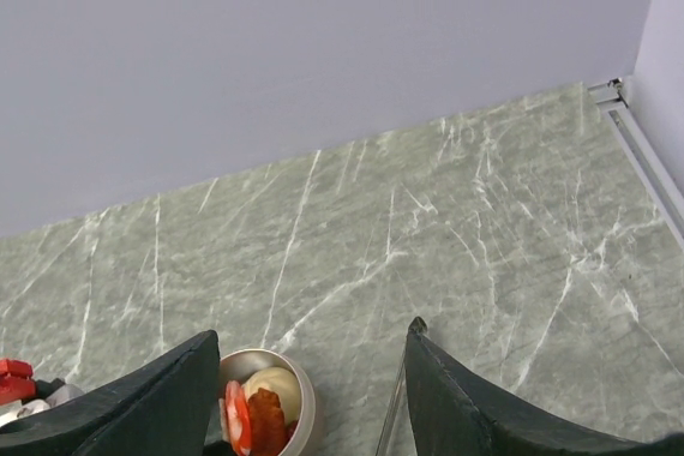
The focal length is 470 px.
### Estimate the food @ (262, 407)'s real width, not how big it looks in the image.
1. 19.2 cm
2. 6.7 cm
3. 11.3 cm
4. 4.0 cm
2

### Find the distance between the food @ (262, 407) and the camera.
1. 38.3 cm
2. 8.3 cm
3. 23.0 cm
4. 13.9 cm
1

